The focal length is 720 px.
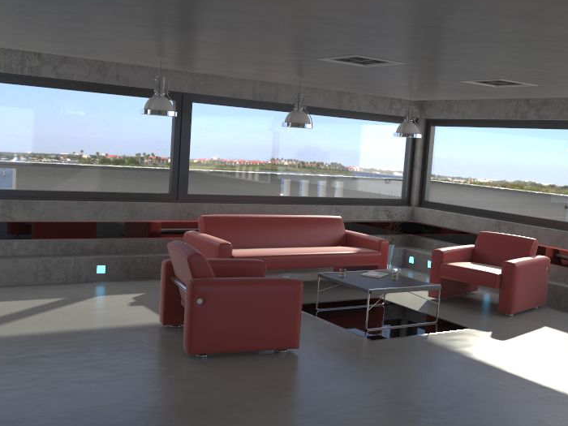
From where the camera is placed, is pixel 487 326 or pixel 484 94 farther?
pixel 484 94

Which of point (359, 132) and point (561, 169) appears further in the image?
point (359, 132)

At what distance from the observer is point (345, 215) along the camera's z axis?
37.4ft

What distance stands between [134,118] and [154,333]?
3683mm

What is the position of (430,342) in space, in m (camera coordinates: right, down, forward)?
(1.46, 1.30, 7.10)

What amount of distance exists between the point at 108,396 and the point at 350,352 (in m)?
2.36

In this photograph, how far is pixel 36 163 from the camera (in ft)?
29.6

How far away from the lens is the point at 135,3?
4416 millimetres

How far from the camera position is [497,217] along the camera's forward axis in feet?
35.1

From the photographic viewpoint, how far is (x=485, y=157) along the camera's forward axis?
11004mm

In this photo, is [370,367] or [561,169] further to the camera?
[561,169]

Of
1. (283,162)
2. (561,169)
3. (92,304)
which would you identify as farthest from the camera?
(283,162)

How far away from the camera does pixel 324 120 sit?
11.2 metres

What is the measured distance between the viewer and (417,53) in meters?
5.64

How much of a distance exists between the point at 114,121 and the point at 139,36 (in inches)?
147

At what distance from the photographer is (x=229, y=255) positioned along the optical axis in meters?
8.53

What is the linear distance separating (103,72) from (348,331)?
14.9 ft

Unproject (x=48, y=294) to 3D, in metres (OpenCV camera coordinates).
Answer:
(-2.65, 0.91, 8.22)

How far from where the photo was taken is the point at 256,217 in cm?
967

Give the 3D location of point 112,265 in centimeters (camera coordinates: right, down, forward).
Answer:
(-216, 67, 916)

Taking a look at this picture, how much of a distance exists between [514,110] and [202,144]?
4.51 metres

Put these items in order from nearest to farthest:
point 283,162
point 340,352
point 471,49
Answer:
point 471,49, point 340,352, point 283,162

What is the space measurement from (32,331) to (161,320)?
3.83ft
